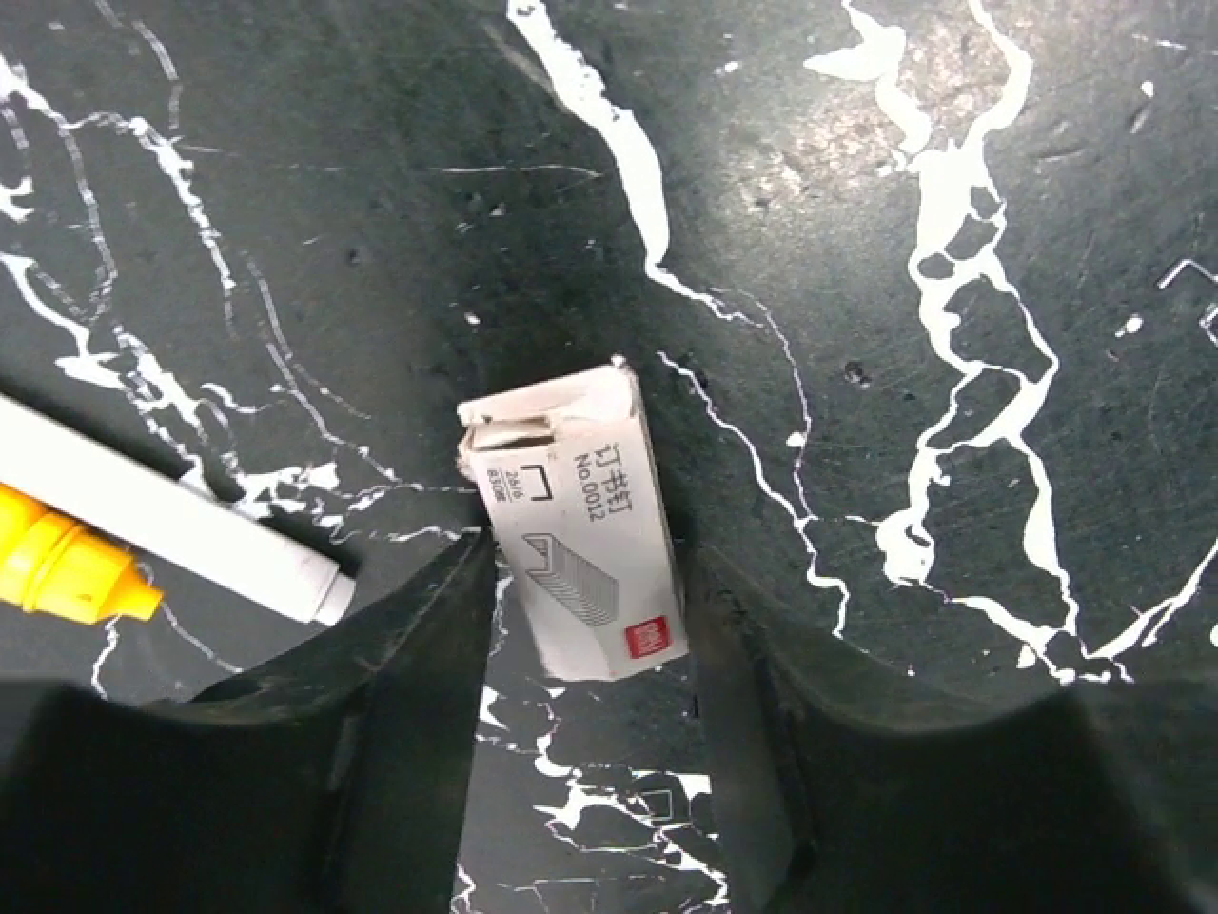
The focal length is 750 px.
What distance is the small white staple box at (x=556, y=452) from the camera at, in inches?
5.0in

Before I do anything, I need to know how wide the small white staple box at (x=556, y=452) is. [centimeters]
2.9cm

